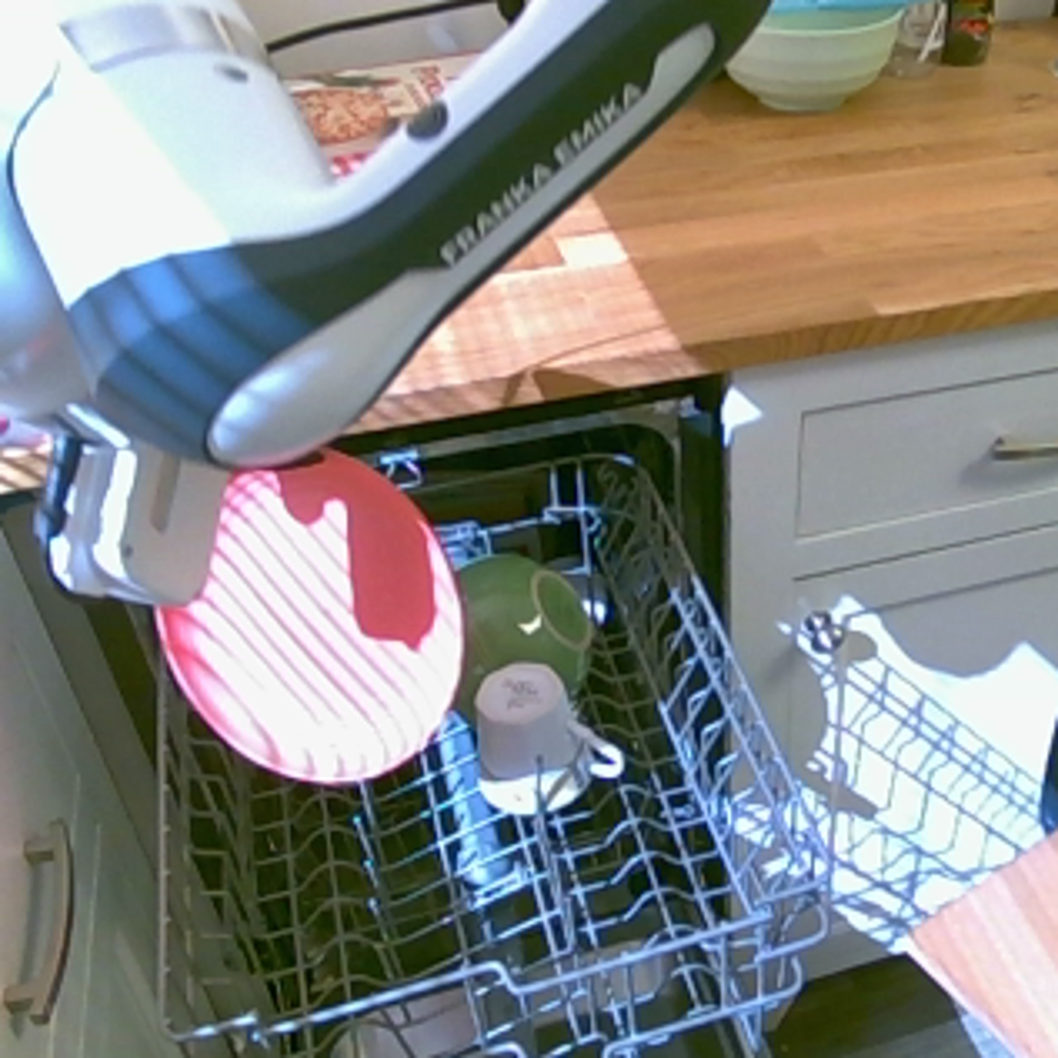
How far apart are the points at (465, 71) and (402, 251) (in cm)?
5.6
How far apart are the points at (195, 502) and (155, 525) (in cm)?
2.8
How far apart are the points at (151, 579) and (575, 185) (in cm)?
28.2
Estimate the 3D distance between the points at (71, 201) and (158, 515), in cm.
20.3
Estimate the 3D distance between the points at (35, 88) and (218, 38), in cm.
5.7
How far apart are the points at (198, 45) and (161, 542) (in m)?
0.238
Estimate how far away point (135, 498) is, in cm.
54.5
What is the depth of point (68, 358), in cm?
47.3
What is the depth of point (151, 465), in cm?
55.7
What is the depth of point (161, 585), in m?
0.571
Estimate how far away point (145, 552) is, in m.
0.556
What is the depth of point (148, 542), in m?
0.558
